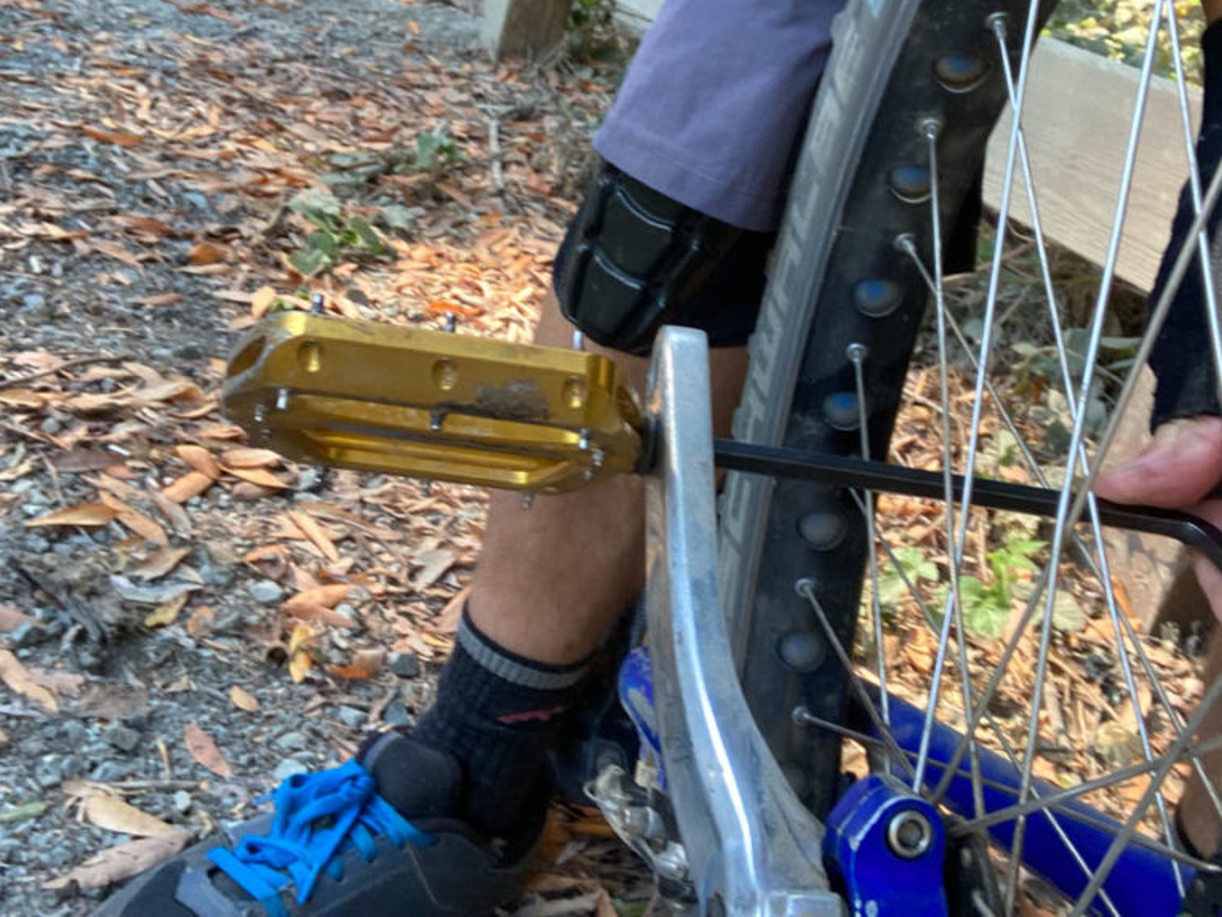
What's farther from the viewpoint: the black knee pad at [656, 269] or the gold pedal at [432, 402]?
The black knee pad.
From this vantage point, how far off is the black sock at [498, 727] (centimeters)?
102.0 centimeters.
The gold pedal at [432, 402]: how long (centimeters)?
11.6 centimeters.
